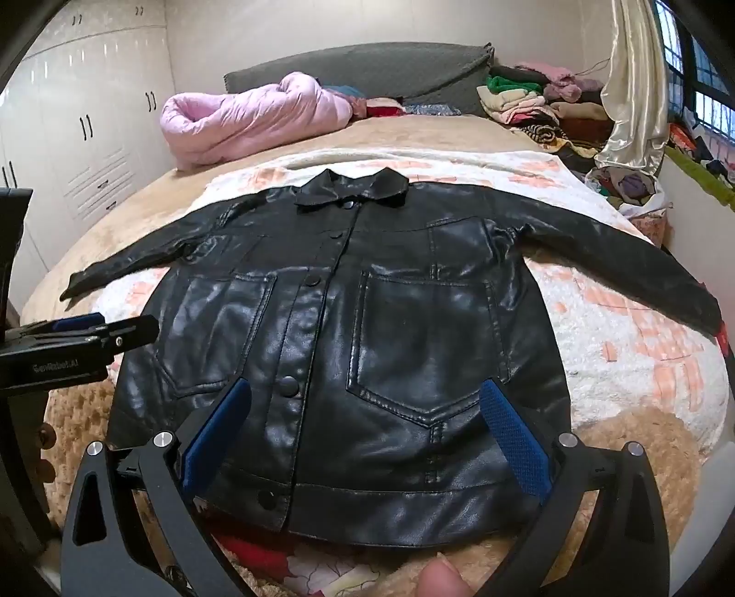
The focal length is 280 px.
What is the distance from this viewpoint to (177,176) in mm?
1060

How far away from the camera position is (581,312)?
0.772 feet

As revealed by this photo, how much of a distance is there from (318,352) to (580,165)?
1867mm

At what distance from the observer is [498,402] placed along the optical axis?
93mm

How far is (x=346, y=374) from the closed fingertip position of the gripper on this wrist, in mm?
95

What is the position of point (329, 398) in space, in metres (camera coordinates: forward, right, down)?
(0.208, -0.028, 0.076)

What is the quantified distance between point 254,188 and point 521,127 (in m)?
1.559

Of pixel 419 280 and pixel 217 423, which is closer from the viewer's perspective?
pixel 217 423

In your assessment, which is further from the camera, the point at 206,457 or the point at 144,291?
the point at 144,291

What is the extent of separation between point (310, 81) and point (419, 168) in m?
0.923

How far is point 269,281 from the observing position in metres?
0.296

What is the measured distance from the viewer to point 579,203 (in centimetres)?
43.2

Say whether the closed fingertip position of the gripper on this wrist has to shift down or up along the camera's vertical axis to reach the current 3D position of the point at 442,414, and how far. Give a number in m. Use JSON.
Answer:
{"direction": "down", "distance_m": 0.047}

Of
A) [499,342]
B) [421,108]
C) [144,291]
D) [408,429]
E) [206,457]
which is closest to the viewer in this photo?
[206,457]

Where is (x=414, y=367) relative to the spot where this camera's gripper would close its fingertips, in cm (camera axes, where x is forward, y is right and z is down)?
(9.0, 3.8, 1.7)

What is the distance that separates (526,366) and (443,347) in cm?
7.4

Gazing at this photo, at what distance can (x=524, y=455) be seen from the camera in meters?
0.068

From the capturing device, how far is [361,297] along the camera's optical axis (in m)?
0.272

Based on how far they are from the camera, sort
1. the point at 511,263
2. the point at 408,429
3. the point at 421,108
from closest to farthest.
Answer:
the point at 408,429
the point at 511,263
the point at 421,108

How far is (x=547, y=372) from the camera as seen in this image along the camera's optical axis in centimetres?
19.1

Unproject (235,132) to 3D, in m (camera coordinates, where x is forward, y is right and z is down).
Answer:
(0.934, -0.546, -0.706)

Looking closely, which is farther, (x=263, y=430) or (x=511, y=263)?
(x=511, y=263)

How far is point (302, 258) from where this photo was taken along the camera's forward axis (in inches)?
12.81

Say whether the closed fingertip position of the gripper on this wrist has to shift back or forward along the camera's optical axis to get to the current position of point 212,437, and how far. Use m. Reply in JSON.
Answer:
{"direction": "back", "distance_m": 0.056}

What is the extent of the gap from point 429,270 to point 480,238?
84 mm

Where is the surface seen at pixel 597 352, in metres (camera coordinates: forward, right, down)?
(0.199, 0.223, 0.050)

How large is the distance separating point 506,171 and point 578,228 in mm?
357
